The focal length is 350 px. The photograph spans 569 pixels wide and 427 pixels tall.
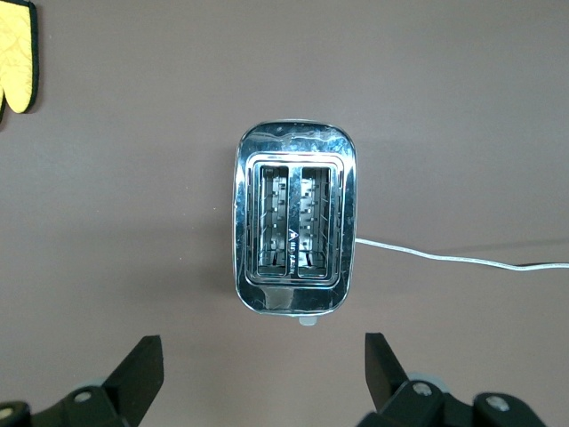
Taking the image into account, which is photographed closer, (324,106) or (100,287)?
(324,106)

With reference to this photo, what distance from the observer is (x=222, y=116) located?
23.42 inches

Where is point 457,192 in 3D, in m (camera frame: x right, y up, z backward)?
(0.300, 0.039, -0.602)

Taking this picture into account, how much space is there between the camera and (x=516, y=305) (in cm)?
62.2

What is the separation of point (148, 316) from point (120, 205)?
8.29 inches

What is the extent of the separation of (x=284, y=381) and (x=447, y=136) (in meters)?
0.533

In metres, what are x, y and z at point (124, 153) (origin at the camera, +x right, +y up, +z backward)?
(-0.285, 0.108, -0.604)

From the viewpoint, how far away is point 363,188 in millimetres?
604

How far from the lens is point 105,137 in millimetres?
601

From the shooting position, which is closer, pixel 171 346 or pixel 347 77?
pixel 347 77

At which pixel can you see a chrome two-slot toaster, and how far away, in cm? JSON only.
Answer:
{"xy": [296, 229], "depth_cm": 43.2}

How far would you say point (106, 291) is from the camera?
0.630 metres

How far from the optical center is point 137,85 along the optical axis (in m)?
0.592

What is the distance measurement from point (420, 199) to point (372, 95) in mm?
198

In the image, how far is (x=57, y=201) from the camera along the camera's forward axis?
61.4cm

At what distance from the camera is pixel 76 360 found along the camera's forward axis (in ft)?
2.115

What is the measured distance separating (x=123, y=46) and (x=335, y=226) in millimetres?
481
